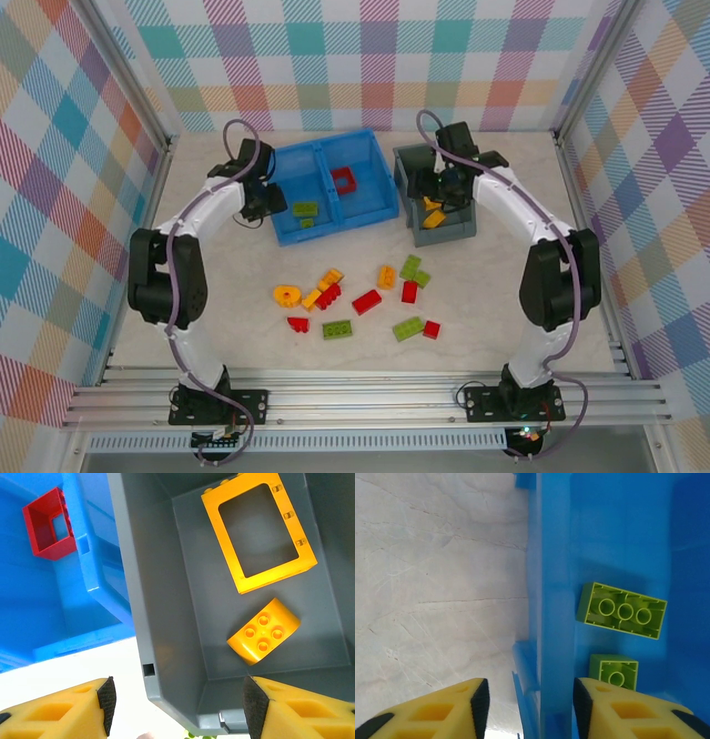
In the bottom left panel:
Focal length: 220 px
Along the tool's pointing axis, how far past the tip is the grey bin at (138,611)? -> approximately 4.7 cm
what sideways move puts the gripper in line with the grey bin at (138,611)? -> left: 2.3 cm
